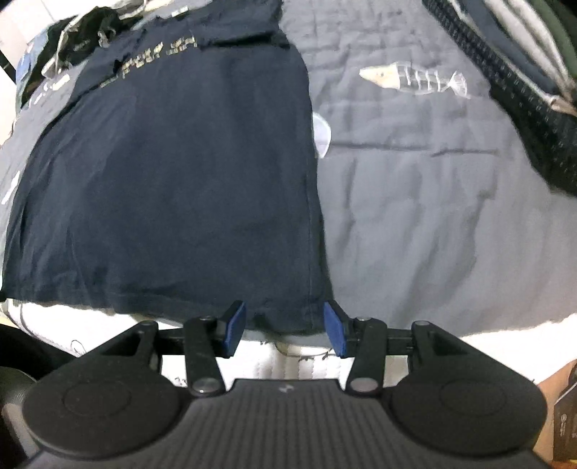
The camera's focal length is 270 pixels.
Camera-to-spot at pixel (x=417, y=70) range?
~245 mm.
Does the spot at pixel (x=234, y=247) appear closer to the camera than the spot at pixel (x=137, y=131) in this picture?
Yes.
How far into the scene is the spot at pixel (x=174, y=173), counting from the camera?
~227 mm.
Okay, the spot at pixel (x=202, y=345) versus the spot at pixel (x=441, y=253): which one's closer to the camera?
The spot at pixel (x=202, y=345).
